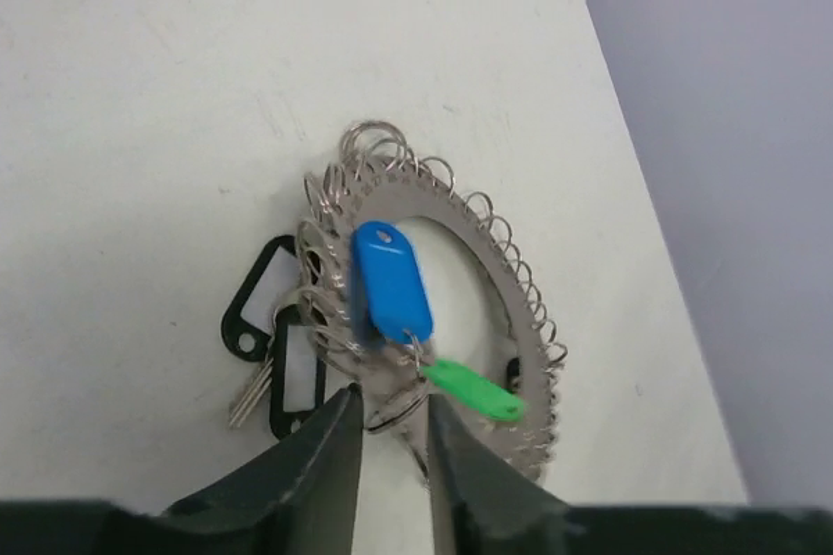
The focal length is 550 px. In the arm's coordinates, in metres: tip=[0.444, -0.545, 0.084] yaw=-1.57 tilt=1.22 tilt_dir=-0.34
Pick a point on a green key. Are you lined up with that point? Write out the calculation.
Green key: pixel (475, 391)
Where the gripper would land if lowered straight down: (287, 410)
Offset right in the image ≈ 0.051 m
Offset up in the image ≈ 0.008 m
Image right, in the arm's axes = (cos(yaw), sin(yaw)) = (cos(-1.57), sin(-1.57)) = (0.001, -1.000)
Image up, in the arm's axes = (-sin(yaw), cos(yaw)) = (1.000, 0.001)
Move = offset right * image right + offset up * image up = 0.051 * (0.001, -1.000) + 0.008 * (1.000, 0.001) = (0.008, -0.051) m
Goal = tip + move = (0.444, -0.545) + (0.008, -0.051) = (0.452, -0.596) m
Distance to move = sqrt(0.008^2 + (-0.051)^2) = 0.052 m
Lined up (within 0.02 m)? 0.052 >= 0.02, so no
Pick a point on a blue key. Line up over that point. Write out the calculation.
Blue key: pixel (389, 299)
Where the gripper would land if lowered straight down: (287, 410)
Offset right in the image ≈ 0.016 m
Offset up in the image ≈ 0.037 m
Image right, in the arm's axes = (cos(yaw), sin(yaw)) = (cos(-1.57), sin(-1.57)) = (0.001, -1.000)
Image up, in the arm's axes = (-sin(yaw), cos(yaw)) = (1.000, 0.001)
Move = offset right * image right + offset up * image up = 0.016 * (0.001, -1.000) + 0.037 * (1.000, 0.001) = (0.037, -0.016) m
Goal = tip + move = (0.444, -0.545) + (0.037, -0.016) = (0.481, -0.561) m
Distance to move = sqrt(0.037^2 + (-0.016)^2) = 0.040 m
Lined up to begin with (within 0.02 m)? 0.040 >= 0.02, so no
